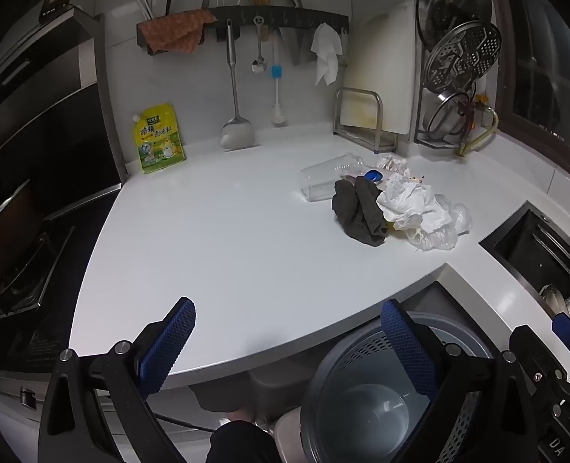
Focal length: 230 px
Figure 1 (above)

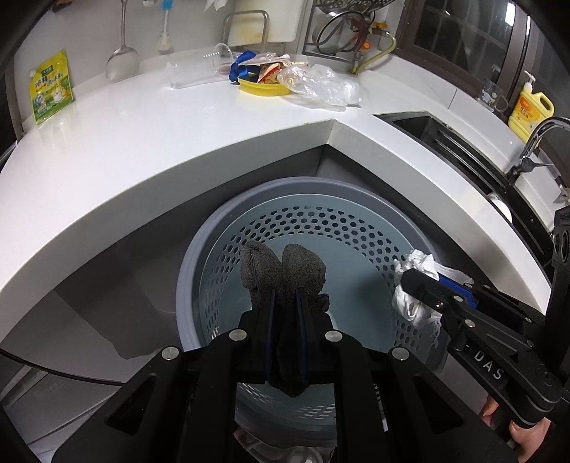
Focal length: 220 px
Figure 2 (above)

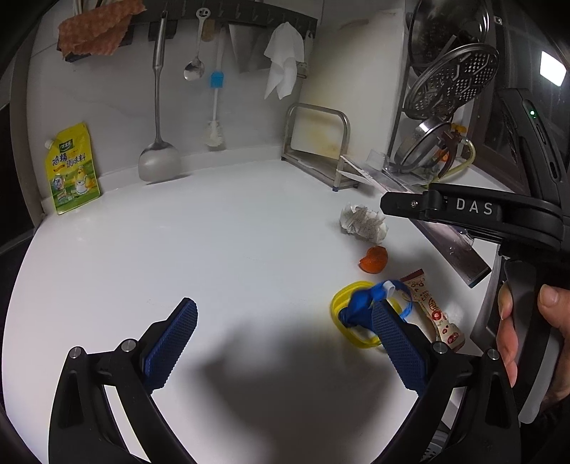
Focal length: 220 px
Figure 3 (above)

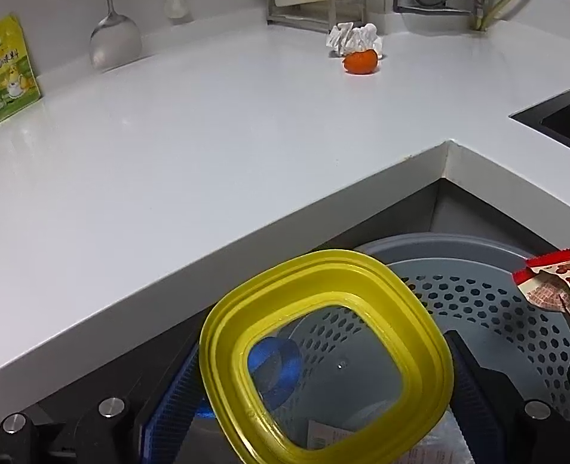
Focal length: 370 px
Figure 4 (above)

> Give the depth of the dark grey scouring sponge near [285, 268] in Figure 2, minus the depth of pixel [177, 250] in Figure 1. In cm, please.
-14.8
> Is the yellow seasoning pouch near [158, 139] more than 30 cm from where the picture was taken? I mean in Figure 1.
Yep.
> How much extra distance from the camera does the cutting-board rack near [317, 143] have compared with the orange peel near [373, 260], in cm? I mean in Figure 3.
21.2
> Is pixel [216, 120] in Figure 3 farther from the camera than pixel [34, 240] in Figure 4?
Yep.
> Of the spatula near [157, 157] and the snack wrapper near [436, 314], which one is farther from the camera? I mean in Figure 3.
spatula
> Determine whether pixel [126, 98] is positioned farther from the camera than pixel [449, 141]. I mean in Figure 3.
Nope.
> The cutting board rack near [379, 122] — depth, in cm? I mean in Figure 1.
51.2
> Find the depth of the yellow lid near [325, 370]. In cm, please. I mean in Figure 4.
30.5
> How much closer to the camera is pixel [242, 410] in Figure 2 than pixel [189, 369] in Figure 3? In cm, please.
4.0
